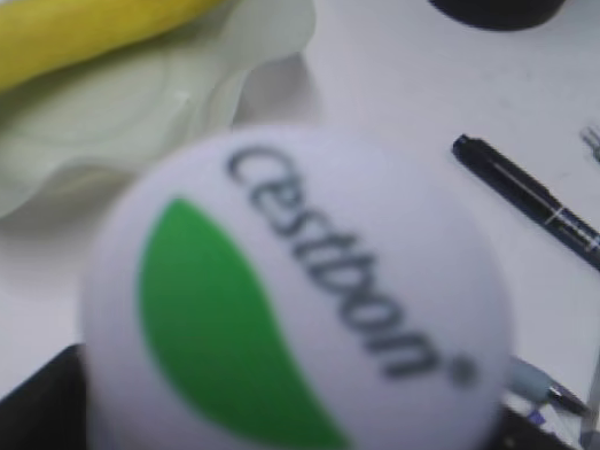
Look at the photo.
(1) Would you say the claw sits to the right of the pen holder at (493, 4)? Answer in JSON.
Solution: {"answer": false}
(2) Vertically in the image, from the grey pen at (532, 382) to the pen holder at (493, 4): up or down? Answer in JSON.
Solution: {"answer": "up"}
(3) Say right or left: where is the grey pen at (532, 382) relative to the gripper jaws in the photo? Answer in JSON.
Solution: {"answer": "right"}
